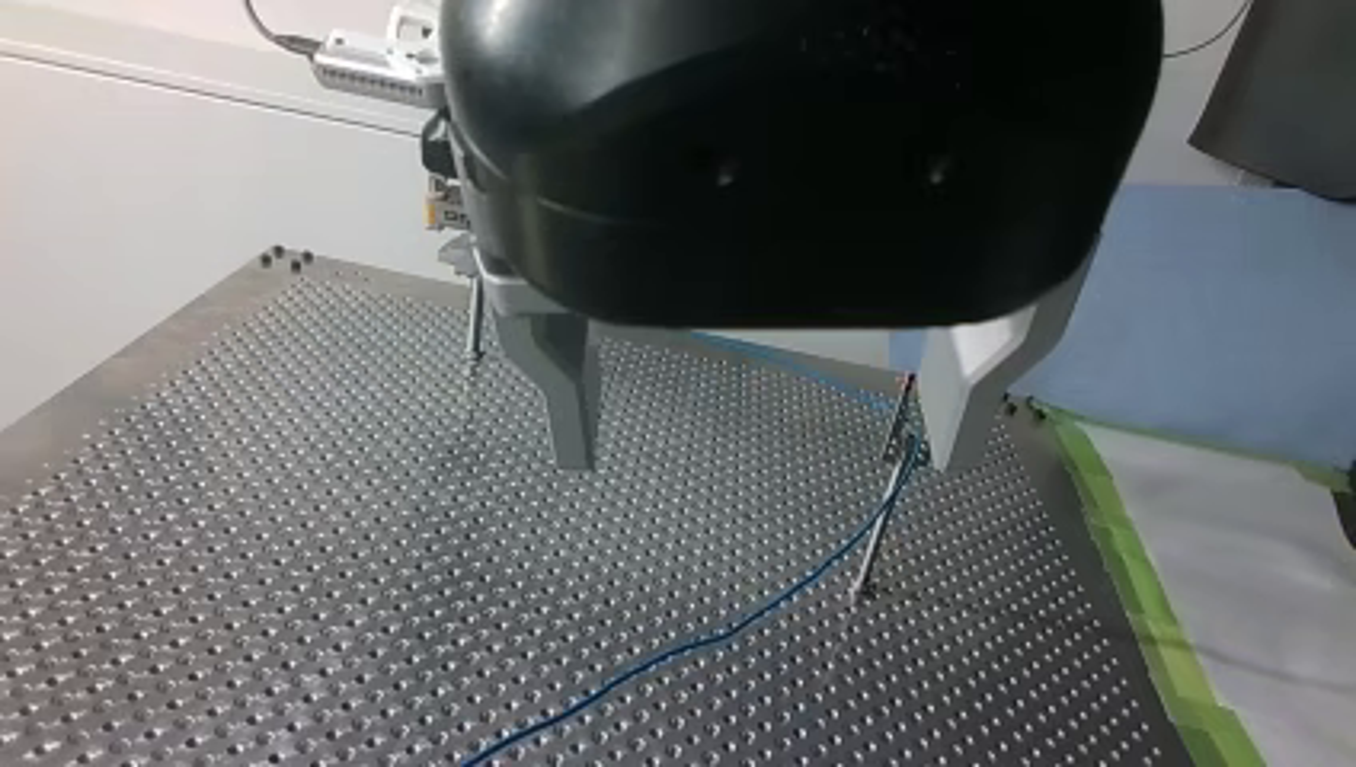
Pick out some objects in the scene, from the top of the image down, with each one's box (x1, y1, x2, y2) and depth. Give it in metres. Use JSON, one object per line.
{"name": "metal post", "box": [464, 275, 483, 361], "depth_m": 0.865}
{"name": "green tape", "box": [1046, 406, 1263, 767], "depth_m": 0.608}

